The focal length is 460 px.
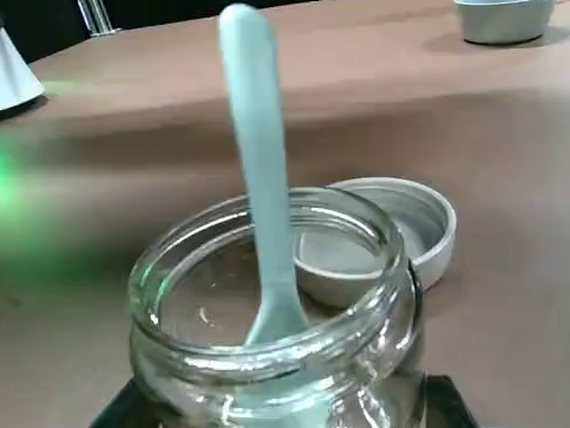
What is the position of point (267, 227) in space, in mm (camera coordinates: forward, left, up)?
(122, 5, -4)

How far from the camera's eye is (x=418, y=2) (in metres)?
0.851

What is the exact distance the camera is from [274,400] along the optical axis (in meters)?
0.106

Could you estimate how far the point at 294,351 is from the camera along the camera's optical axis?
0.346 feet

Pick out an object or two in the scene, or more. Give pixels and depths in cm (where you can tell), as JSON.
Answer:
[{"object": "slim pale mint-green plastic spoon", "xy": [256, 131], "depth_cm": 10.7}, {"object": "small round see-through glass bottle", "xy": [182, 408]}, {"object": "round grey tin", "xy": [438, 244], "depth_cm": 19.1}]

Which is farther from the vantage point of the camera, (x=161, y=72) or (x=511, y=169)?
(x=161, y=72)

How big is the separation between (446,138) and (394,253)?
0.729 feet

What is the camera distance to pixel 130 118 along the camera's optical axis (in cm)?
51.0

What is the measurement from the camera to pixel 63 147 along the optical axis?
0.464 meters

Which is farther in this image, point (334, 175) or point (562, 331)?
point (334, 175)

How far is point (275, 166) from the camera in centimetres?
11.3

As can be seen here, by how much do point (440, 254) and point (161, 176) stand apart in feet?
0.779

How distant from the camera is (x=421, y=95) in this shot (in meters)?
0.417

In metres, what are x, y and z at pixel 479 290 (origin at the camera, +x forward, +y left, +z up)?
(0.191, -0.084, -0.033)

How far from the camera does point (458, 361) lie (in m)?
0.163

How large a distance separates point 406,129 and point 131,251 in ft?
0.721

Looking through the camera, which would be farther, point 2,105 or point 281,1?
point 281,1

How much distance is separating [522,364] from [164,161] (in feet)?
1.012
